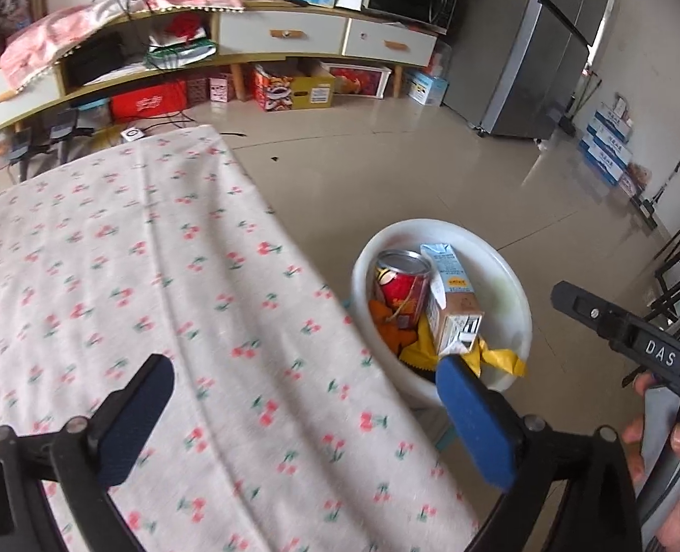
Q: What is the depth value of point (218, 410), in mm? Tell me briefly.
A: Around 162 mm.
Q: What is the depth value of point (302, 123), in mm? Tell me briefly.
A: Around 989 mm.
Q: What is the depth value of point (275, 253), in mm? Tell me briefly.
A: Around 245 mm.
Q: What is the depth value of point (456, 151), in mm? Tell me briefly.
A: Around 1140 mm.
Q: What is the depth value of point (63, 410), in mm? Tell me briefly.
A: Around 128 mm.
